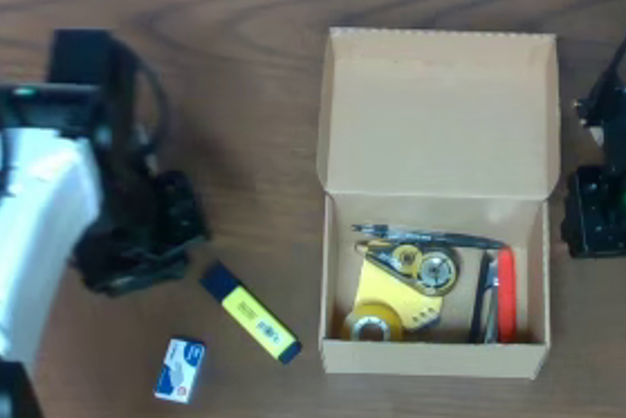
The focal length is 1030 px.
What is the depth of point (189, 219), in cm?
77.3
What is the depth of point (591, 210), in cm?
74.8
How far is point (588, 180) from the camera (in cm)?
75.0
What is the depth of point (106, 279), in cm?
77.1
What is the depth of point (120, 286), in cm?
78.2
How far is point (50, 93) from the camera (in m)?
0.612
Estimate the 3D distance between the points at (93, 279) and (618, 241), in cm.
39.4
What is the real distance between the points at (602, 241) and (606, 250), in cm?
0.8
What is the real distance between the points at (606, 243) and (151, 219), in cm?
33.2
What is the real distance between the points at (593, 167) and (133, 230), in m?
0.336
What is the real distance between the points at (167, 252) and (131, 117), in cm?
10.7
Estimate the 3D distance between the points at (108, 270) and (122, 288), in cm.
2.0
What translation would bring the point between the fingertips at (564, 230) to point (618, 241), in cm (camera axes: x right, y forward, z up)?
2.4, -10.0, -1.7
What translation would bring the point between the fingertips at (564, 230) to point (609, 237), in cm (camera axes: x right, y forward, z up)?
1.6, -10.3, -1.4
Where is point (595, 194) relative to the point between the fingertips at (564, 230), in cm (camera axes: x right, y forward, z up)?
0.6, -10.4, 1.7
